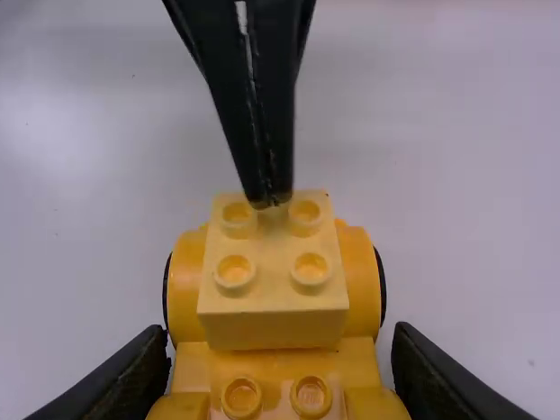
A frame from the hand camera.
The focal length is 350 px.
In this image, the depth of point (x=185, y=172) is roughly 164mm.
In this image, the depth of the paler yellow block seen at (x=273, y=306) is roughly 77mm.
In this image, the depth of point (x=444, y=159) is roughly 167mm.
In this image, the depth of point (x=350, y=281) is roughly 94mm.
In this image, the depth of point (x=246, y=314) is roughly 77mm.
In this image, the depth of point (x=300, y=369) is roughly 86mm.
